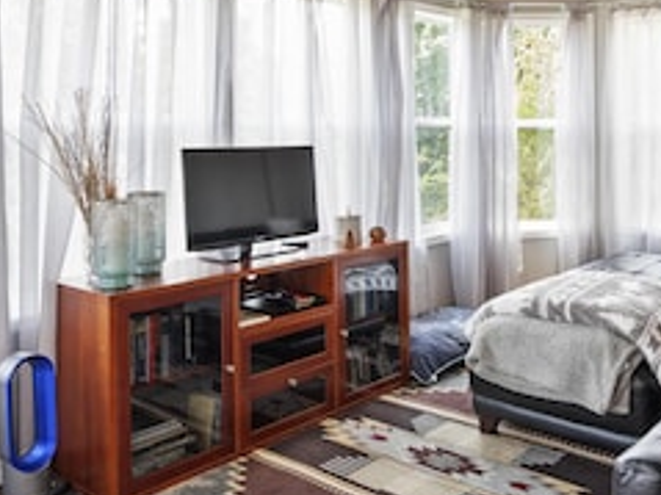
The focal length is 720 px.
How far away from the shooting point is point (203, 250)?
3.38 m

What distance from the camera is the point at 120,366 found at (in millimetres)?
2842

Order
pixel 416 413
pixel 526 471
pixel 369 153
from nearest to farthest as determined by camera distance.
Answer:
pixel 526 471, pixel 416 413, pixel 369 153

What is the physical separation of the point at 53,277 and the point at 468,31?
11.0ft

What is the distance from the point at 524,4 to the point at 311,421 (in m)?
3.44

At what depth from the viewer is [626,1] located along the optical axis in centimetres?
485

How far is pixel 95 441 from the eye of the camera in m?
2.95

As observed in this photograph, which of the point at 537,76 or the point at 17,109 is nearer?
the point at 17,109

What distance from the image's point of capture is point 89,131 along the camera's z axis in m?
3.22

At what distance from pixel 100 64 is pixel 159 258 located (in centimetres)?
91

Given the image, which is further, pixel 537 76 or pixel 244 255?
pixel 537 76

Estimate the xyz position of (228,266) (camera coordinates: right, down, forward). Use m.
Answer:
(-0.43, 0.06, 3.27)

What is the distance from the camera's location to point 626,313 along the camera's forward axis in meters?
2.88

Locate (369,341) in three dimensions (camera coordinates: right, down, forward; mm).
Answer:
(230, 469, 3895)

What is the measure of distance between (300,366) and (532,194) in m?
2.77

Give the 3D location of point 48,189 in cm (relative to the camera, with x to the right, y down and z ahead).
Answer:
(-114, -26, 311)

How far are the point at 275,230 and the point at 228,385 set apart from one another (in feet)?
2.47

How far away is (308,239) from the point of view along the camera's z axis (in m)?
4.03

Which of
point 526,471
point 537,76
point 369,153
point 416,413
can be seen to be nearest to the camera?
point 526,471

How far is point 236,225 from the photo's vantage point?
3410 millimetres

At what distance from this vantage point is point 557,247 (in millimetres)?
5416

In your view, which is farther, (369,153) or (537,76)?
(537,76)

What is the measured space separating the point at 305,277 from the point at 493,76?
2.45 m
